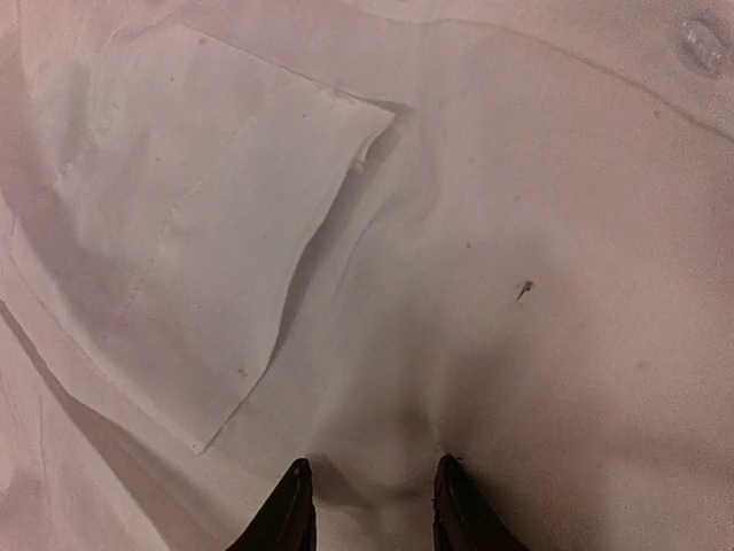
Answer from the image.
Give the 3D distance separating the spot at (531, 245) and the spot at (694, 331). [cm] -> 5.0 cm
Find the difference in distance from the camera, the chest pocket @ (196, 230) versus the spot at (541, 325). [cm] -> 3.4 cm
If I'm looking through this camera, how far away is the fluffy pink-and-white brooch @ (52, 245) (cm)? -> can't see any fluffy pink-and-white brooch
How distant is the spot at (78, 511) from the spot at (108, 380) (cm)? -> 8.4 cm
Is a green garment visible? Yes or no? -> no
